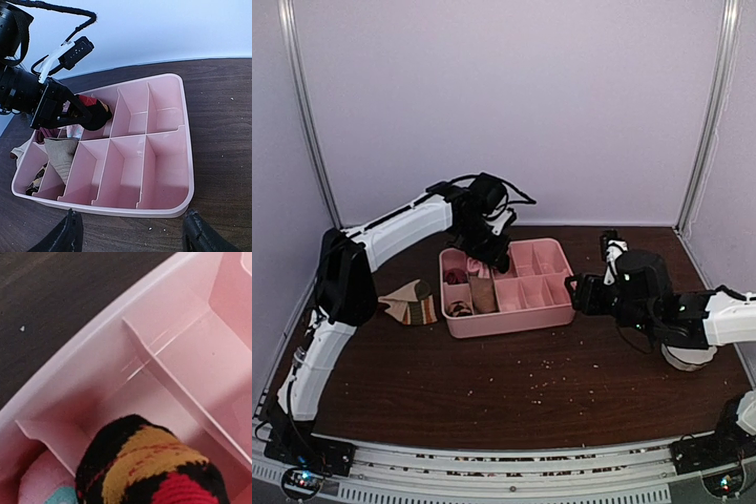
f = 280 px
Query: How much more distant than point x=167, y=262 is point x=192, y=310 (meters)?
Result: Around 0.063 m.
Query: Tell me how far into the scene point x=201, y=314 sits, measured from the camera. Measure in meters.
Result: Around 0.181 m.
Query: Which has the larger depth value, point x=152, y=279 or point x=99, y=358?
Result: Point x=99, y=358.
Query: Depth estimate for point x=217, y=371, please. Measure in meters.
Result: Around 0.180 m.
Query: How far does the camera sit from point x=185, y=499 (meters)?
Result: Around 0.068 m.
Query: Give the 3D distance separating point x=201, y=314 and point x=99, y=358. Measure in meters.
Result: Around 0.089 m.
